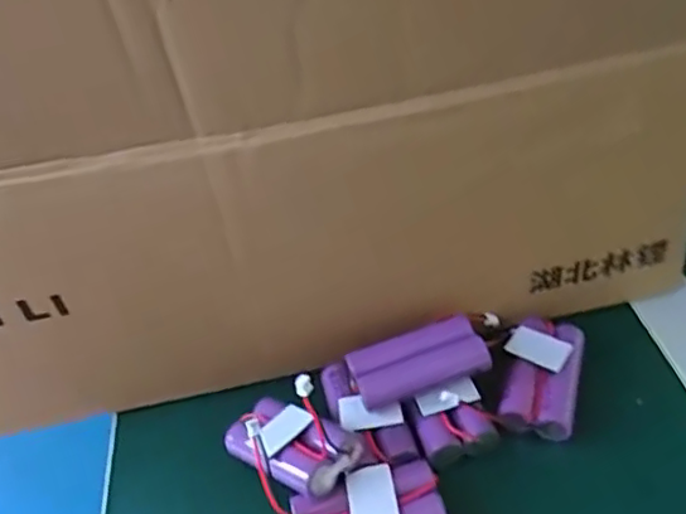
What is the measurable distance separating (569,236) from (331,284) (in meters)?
0.124

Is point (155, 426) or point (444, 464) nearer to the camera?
point (444, 464)

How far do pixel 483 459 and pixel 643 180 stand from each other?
15.9 centimetres

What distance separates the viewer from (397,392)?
35.1cm

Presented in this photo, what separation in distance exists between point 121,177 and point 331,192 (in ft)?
0.281

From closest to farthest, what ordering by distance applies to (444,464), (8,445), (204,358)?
(444,464) < (204,358) < (8,445)

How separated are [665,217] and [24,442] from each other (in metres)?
1.316

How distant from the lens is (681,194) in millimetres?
364

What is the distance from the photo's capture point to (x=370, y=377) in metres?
0.353

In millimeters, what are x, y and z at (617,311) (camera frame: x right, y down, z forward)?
(161, 32, 412)

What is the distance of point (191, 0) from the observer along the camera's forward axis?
243 mm

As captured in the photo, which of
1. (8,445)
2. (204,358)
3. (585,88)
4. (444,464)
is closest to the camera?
(585,88)

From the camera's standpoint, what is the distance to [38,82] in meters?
0.284

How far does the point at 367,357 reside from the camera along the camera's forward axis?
1.185 ft

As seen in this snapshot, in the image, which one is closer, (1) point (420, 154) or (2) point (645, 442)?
(1) point (420, 154)

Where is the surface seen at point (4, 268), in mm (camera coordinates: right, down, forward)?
(-145, 5, 318)

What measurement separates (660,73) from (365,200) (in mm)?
139

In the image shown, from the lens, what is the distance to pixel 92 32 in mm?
266

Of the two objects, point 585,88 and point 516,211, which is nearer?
point 585,88

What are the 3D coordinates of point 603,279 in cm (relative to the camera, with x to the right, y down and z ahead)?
(14.4, 1.2, 39.1)

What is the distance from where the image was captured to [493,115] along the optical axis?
299mm

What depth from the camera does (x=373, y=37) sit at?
0.273 meters

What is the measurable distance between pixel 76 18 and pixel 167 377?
0.632 ft
